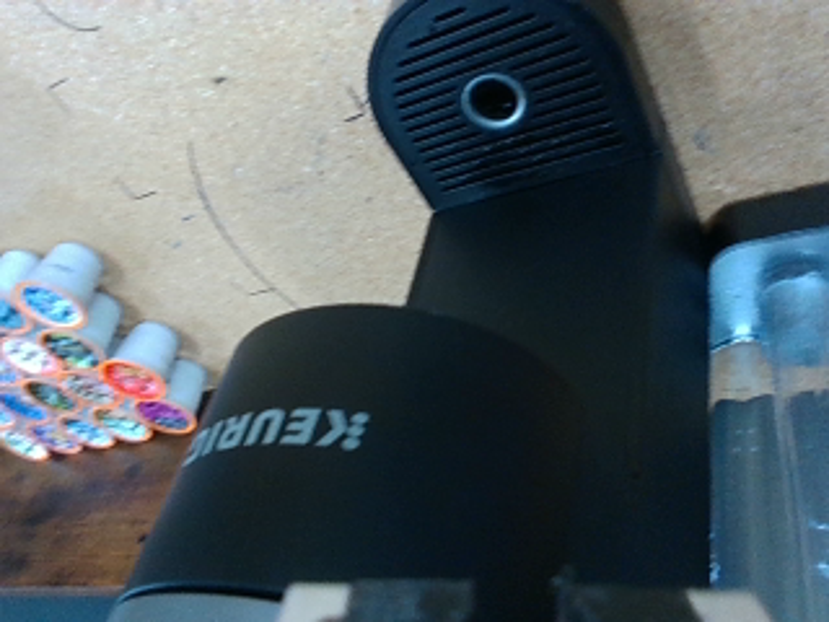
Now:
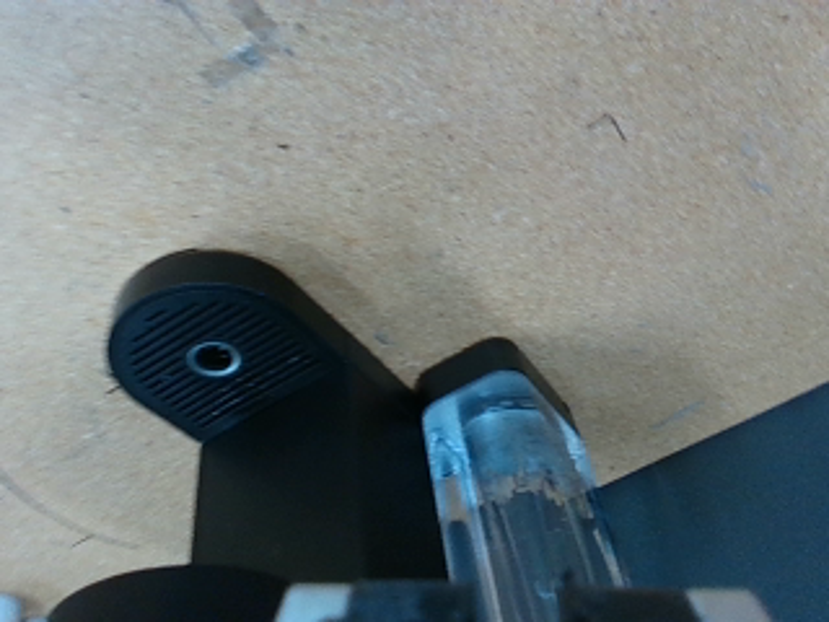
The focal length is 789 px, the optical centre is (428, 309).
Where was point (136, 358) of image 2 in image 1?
[403, 73]
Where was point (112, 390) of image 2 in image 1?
[353, 117]
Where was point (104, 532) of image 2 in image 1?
[287, 290]
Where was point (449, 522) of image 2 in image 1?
[718, 400]
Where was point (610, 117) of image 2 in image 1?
out of view
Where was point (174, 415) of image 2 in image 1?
[419, 166]
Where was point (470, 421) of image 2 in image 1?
[776, 282]
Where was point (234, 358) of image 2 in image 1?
[517, 108]
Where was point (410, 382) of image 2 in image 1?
[707, 212]
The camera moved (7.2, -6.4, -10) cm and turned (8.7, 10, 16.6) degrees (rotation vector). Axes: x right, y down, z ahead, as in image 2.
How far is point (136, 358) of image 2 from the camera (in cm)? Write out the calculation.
In image 1: (403, 73)
Lens distortion: small
Without the rotation = (403, 73) rotated by (-8.7, -10, -16.6) degrees = (218, 229)
Shift in y = 229 − 358 = -129 px
Pixels from centre = 229 − 309 = -80 px
Depth = (focal length × move down − pixels from centre × move ahead) ÷ shift = (789 × (-6.4) − (-80) × (-10)) ÷ (-129) = (-5049.6 − 800) ÷ (-129) = -5849.6 ÷ (-129) = 45.3 cm
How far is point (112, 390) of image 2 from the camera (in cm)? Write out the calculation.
In image 1: (353, 117)
Lens distortion: small
Without the rotation = (353, 117) rotated by (-8.7, -10, -16.6) degrees = (179, 284)
Shift in y = 284 − 390 = -106 px
Pixels from centre = 284 − 309 = -25 px
Depth = (focal length × move down − pixels from centre × move ahead) ÷ shift = (789 × (-6.4) − (-25) × (-10)) ÷ (-106) = (-5049.6 − 250) ÷ (-106) = -5299.6 ÷ (-106) = 50.0 cm
